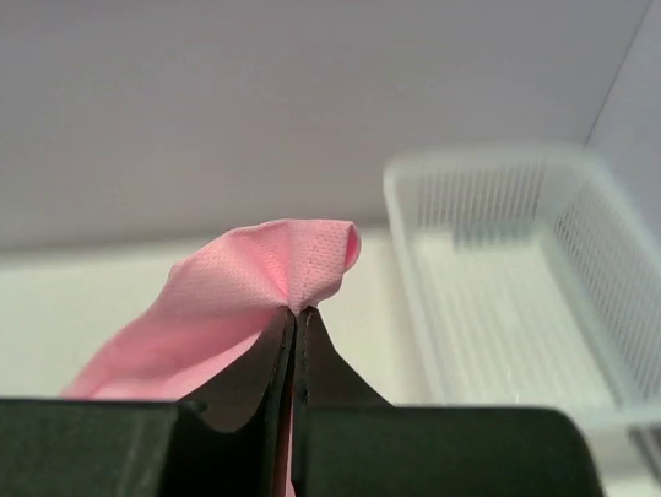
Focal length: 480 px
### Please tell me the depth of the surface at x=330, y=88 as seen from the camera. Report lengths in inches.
I'd say 21.0 inches.

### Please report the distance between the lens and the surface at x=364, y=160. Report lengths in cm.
About 60.8 centimeters.

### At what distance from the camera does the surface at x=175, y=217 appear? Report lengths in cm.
The depth is 64.1 centimeters.

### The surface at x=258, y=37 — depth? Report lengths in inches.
19.1 inches or so.

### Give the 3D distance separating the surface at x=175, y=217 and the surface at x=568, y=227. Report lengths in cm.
Roughly 52.0 centimeters.

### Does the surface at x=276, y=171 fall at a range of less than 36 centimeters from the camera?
no

